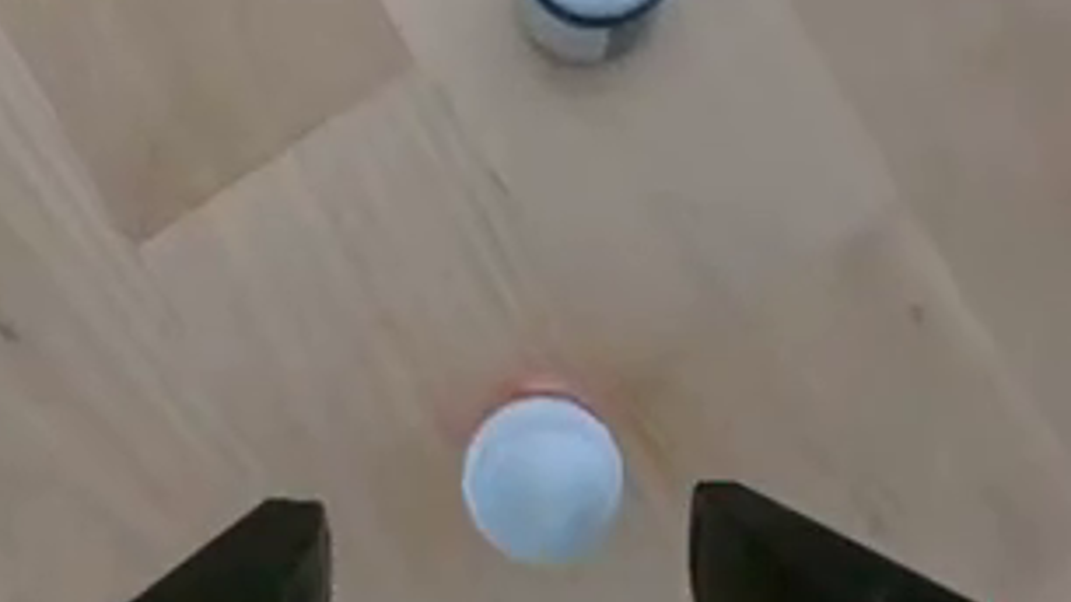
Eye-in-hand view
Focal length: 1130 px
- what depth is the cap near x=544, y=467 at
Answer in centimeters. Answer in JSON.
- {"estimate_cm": 11.1}
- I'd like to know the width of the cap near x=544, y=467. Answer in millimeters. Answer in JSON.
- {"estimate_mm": 16}
